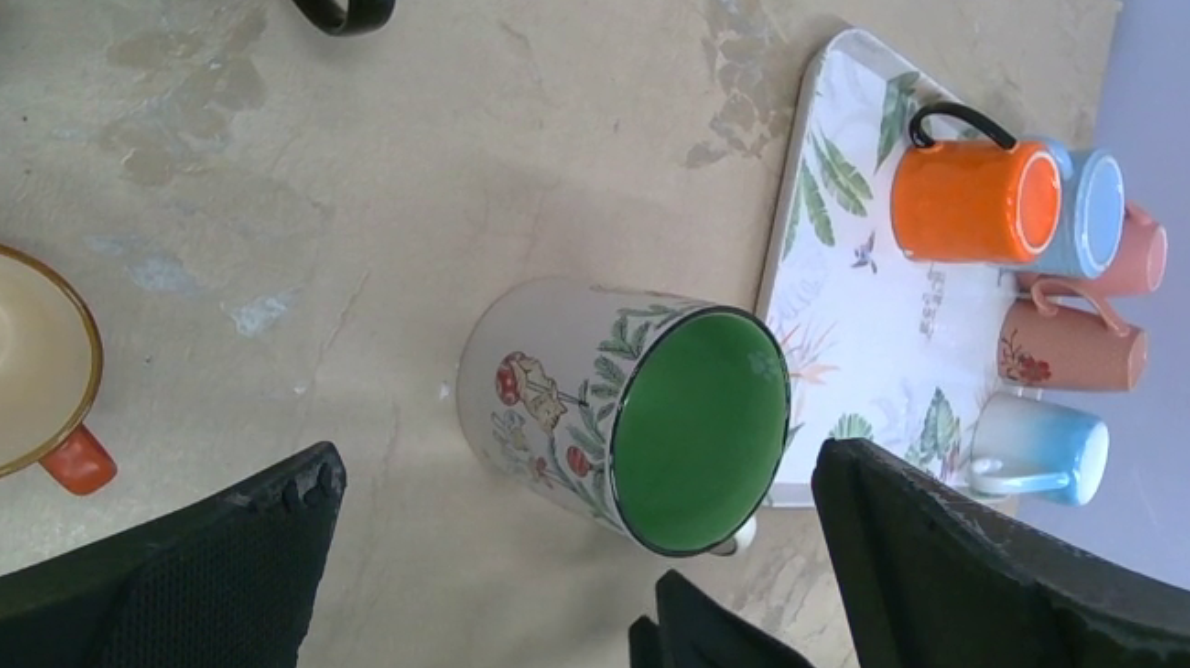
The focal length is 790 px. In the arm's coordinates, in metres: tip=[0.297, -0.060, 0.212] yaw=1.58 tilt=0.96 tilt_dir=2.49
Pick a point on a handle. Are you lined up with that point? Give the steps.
Handle: at (363, 15)
Spot straight below the gripper: (261, 338)
Error right in the image ≈ 0.012 m
Error up in the image ≈ 0.105 m
Image right, in the arm's axes = (cos(yaw), sin(yaw)) = (cos(1.58), sin(1.58)) = (-0.009, 1.000)
Image up, in the arm's axes = (-sin(yaw), cos(yaw)) = (-1.000, -0.009)
Move = error right × image right + error up × image up = 0.012 × (-0.009, 1.000) + 0.105 × (-1.000, -0.009) = (-0.105, 0.011) m
Goal = tip + move = (0.297, -0.060) + (-0.105, 0.011) = (0.192, -0.049) m
Length of the move = √((-0.105)² + 0.011²) = 0.106 m
Lined up (within 0.02 m)? 0.106 ≥ 0.02, so no
